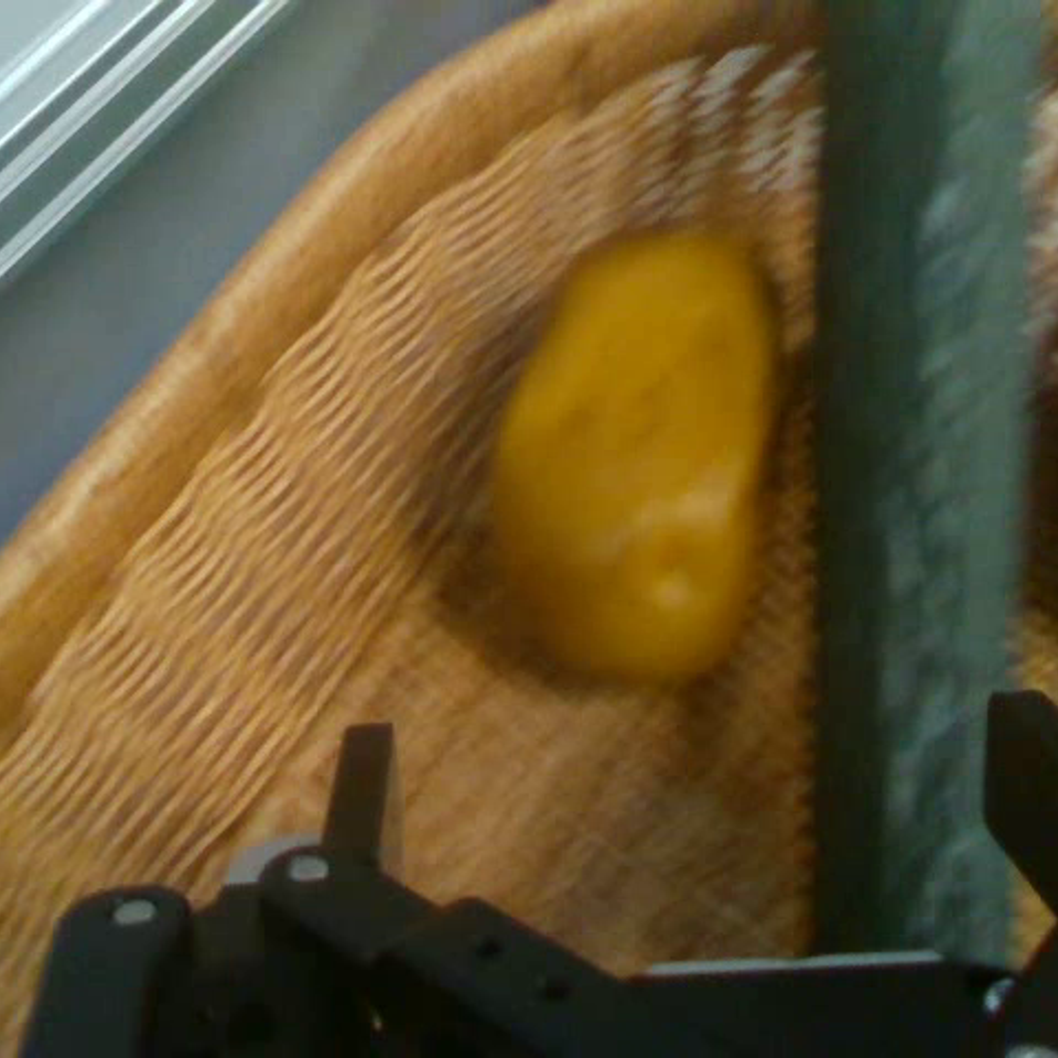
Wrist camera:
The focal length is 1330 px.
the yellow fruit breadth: 5.0cm
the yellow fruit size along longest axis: 8.9cm
